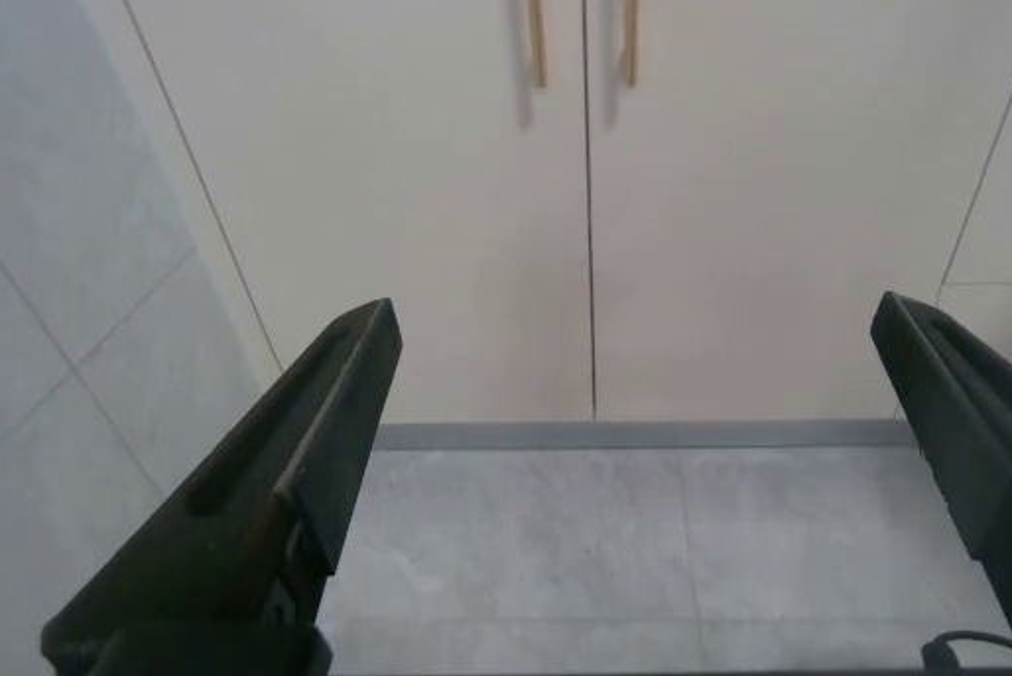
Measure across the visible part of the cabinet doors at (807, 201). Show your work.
Actual size ≈ 40.3 cm
Edges: (593, 201), (969, 201)
Size in pixels = 969 - 593 = 376 px
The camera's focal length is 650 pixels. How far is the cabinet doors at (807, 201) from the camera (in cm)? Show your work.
Depth = focal length × actual size / size in pixels = 650 × 40.3 / 376 = 69.7 cm
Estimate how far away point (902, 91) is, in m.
0.612
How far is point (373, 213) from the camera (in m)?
0.699
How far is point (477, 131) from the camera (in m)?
0.640
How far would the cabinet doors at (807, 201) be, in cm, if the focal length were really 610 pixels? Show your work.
Depth = focal length × actual size / size in pixels = 610 × 40.3 / 376 = 65.4 cm
